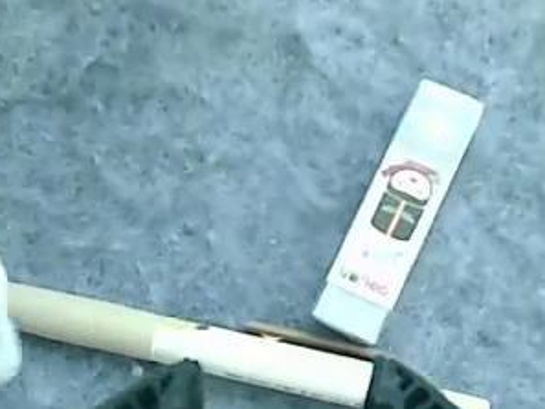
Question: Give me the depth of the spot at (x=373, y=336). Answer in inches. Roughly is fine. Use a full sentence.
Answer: Seen from the camera, the spot at (x=373, y=336) lies at a depth of 7 in.

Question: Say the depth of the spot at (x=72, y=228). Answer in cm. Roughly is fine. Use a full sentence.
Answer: The range from the camera to the spot at (x=72, y=228) is 20 cm.

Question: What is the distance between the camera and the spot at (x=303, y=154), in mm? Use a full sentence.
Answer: From the viewpoint of this photo, the spot at (x=303, y=154) is 201 mm away.

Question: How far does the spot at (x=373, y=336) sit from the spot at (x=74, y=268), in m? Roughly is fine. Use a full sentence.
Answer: Taking depth into account, the spot at (x=74, y=268) and the spot at (x=373, y=336) are 0.07 m apart.

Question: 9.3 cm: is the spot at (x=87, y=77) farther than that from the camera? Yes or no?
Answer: yes

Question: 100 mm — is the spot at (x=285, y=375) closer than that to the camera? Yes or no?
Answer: no

